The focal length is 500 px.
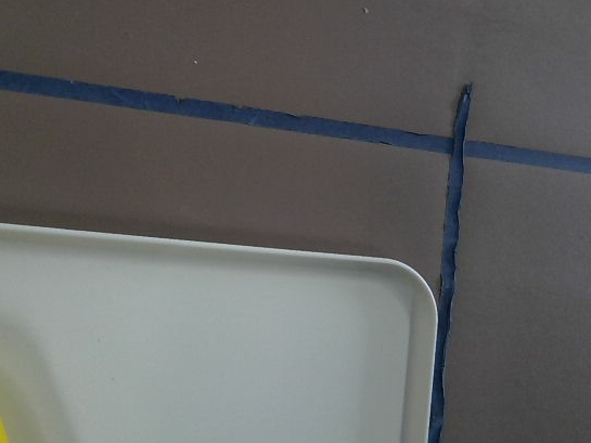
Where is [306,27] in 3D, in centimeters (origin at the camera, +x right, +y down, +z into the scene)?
(0.6, -11.1, 28.9)

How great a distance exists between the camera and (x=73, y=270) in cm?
25.5

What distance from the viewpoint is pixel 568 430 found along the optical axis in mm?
324

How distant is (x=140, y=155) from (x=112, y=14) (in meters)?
0.08

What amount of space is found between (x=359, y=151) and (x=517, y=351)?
159mm

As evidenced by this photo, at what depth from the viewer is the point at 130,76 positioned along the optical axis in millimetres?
266

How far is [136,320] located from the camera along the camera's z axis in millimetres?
262

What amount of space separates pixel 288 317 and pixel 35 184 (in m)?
0.15

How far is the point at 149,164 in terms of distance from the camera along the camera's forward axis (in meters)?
0.27

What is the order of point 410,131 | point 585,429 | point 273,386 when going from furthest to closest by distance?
point 585,429
point 410,131
point 273,386

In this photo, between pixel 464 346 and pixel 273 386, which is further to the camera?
pixel 464 346

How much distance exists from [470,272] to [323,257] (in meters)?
0.10

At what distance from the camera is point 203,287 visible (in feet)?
0.89

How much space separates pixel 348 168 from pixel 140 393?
0.550 feet

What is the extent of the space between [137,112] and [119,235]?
67 mm

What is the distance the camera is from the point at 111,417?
0.26 meters

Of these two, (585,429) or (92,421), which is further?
(585,429)

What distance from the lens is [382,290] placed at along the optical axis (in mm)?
293

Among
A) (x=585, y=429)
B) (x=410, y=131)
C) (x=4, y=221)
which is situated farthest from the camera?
(x=585, y=429)

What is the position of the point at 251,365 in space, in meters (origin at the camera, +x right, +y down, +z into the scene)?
(-0.024, 0.079, 0.275)

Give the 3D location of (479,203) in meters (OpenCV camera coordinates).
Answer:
(0.112, -0.011, 0.312)

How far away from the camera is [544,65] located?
324 millimetres

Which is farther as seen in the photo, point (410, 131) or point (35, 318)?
point (410, 131)
